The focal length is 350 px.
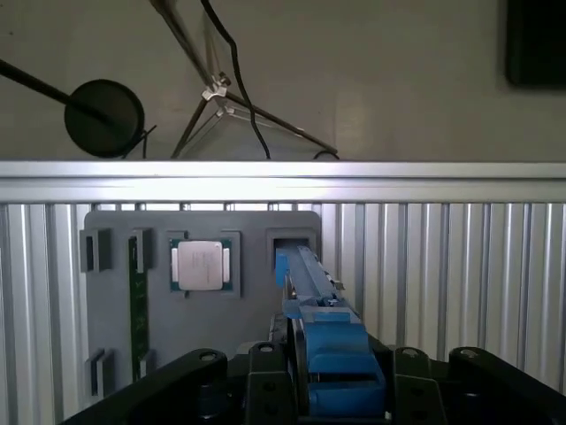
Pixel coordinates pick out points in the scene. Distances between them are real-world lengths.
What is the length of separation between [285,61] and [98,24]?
23.78 inches

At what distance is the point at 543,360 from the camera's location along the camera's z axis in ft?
1.097

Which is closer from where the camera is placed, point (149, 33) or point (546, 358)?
point (546, 358)

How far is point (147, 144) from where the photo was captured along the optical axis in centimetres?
111.1

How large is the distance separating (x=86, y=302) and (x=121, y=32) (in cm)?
109.2

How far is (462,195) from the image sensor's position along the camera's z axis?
0.335 metres

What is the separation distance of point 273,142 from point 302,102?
0.163m

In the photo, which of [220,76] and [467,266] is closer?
[467,266]

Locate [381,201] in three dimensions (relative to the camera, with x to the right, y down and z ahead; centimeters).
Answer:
(9.3, -1.5, 33.0)

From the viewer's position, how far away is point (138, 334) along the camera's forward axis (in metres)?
0.295

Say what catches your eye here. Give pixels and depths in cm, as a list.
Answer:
- green memory stick (137, 301): 29.4 cm
- disk (311, 297): 14.6 cm
- tray (110, 319): 30.0 cm

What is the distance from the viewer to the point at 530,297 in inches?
13.12

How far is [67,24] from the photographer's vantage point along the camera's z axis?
1.096m

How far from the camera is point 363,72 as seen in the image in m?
1.148

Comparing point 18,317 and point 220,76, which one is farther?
point 220,76

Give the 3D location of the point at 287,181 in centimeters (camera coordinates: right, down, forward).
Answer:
(0.5, -3.3, 32.1)

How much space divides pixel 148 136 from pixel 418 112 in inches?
34.89

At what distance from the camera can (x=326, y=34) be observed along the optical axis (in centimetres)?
114.2
